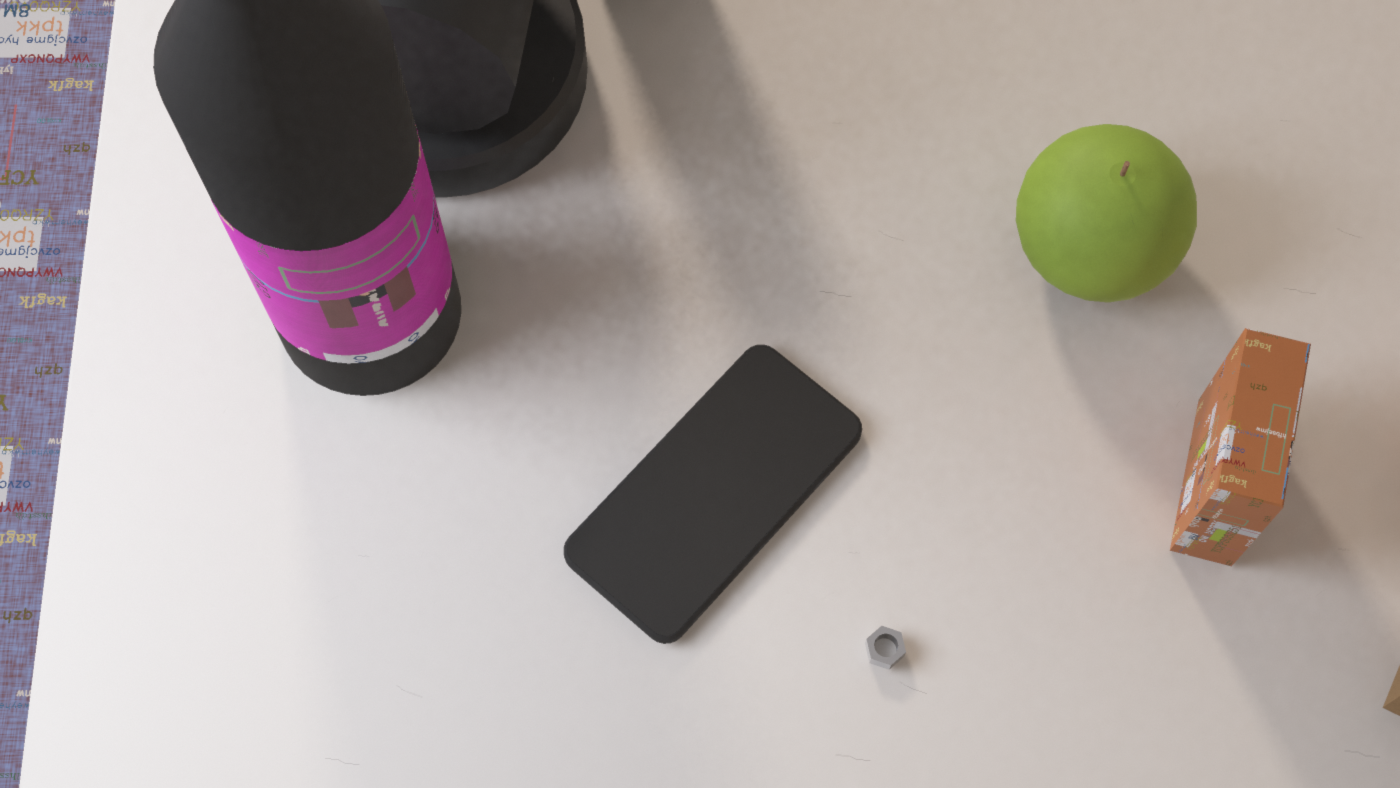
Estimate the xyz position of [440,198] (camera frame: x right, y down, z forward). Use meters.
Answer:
(-0.128, -0.096, 0.959)

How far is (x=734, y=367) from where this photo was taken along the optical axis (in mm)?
917

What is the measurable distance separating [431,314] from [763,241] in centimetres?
17.2

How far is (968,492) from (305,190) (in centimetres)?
34.4

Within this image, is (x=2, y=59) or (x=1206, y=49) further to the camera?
(x=2, y=59)

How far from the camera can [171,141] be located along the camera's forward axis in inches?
38.21

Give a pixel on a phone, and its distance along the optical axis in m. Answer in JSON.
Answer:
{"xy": [712, 493], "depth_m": 0.893}

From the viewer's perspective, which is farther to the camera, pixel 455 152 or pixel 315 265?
pixel 455 152

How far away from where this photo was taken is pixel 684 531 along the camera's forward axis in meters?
0.887

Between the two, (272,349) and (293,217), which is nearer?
(293,217)

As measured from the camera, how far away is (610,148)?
3.181 feet

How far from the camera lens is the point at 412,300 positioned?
854 millimetres

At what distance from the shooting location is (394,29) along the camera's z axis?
838mm

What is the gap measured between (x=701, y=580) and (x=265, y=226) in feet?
0.839

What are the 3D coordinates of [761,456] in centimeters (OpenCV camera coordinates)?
(2.8, 2.9, 90.0)

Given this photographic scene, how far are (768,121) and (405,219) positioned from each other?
0.805ft

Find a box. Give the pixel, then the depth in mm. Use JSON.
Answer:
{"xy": [1241, 447], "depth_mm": 820}

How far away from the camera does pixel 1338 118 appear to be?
977mm

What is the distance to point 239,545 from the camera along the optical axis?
0.892 m
